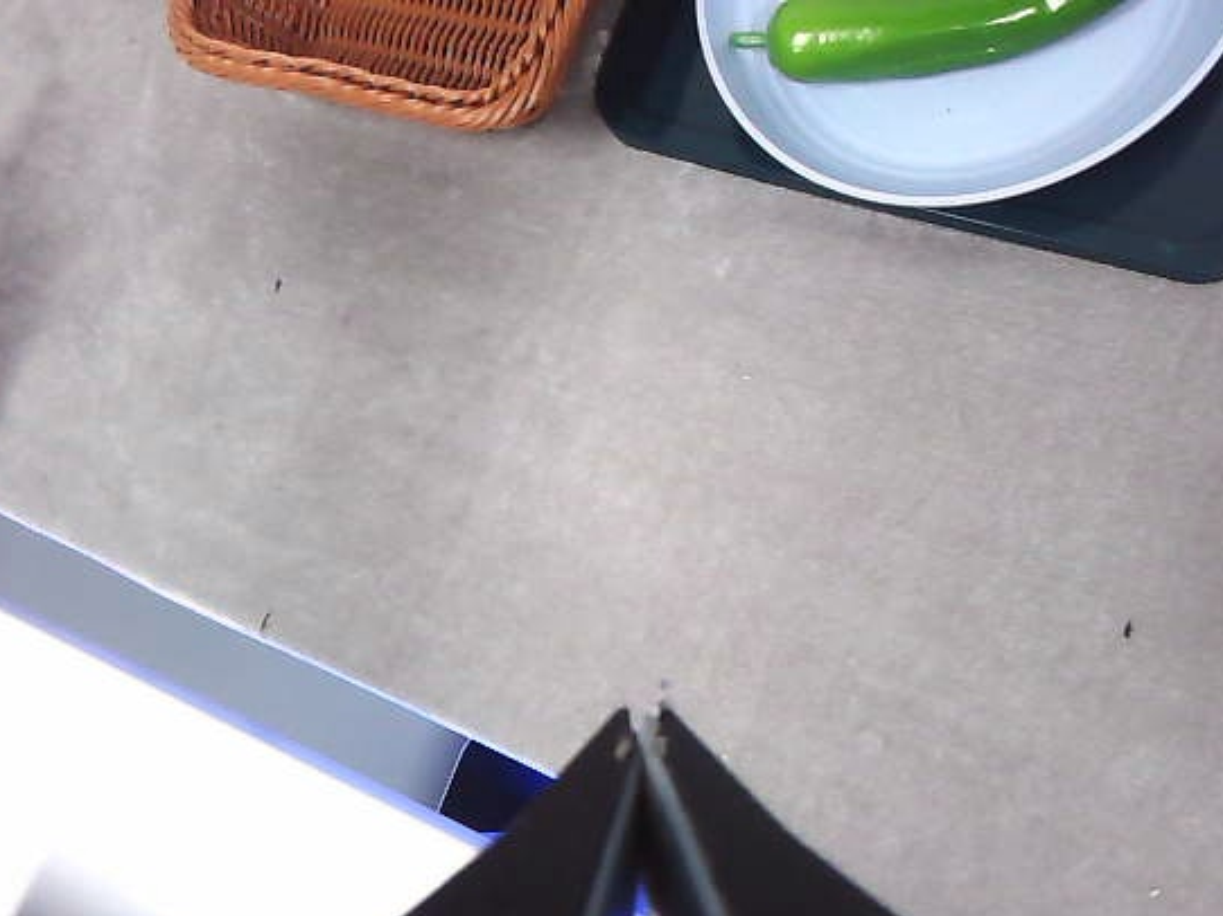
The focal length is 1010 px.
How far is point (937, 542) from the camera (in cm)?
37.2
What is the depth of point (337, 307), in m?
0.472
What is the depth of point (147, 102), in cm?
53.0
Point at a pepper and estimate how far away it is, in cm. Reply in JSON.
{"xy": [919, 37], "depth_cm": 37.3}
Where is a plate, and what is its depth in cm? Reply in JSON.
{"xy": [964, 147], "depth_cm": 38.7}
